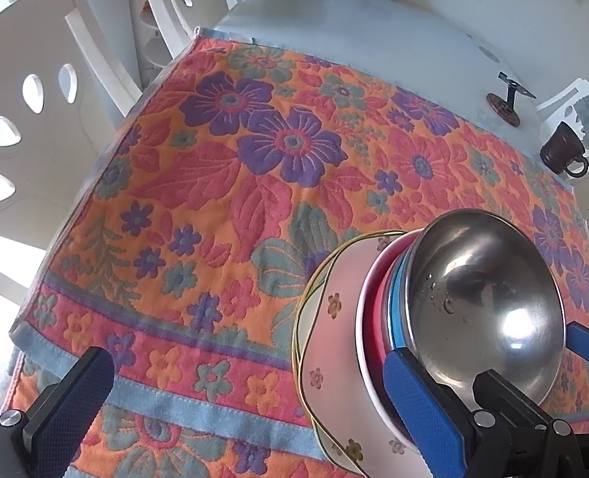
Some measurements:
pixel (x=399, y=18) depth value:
66.7 centimeters
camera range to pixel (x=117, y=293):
22.0 centimeters
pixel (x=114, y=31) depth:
87.6 centimeters
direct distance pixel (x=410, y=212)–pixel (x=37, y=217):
41.3 centimeters
